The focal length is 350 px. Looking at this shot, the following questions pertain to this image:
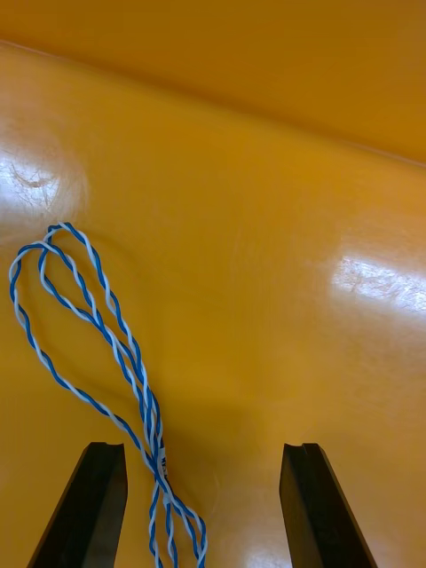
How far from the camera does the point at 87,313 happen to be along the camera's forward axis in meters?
0.119

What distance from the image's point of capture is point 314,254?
0.395 ft

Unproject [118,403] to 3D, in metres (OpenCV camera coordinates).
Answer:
(-0.030, 0.042, 0.122)

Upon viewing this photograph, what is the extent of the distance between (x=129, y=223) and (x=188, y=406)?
6.7cm

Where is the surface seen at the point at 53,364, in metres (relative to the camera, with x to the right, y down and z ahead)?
(-0.053, 0.028, 0.121)

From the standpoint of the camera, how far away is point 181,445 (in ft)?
0.406

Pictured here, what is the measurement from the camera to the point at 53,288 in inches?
4.66

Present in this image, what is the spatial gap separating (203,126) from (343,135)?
0.153 ft

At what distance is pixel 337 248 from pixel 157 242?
6.2 centimetres

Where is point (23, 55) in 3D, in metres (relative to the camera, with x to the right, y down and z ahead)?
(-0.060, -0.075, 0.114)

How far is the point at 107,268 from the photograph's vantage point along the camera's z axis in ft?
0.391

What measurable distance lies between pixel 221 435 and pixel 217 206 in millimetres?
80

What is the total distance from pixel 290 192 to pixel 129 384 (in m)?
0.086

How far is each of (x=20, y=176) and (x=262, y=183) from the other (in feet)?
0.266

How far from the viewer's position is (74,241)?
0.388 feet

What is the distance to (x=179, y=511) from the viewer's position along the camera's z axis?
122 mm

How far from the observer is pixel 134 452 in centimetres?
12.3

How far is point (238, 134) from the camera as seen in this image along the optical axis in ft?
0.385
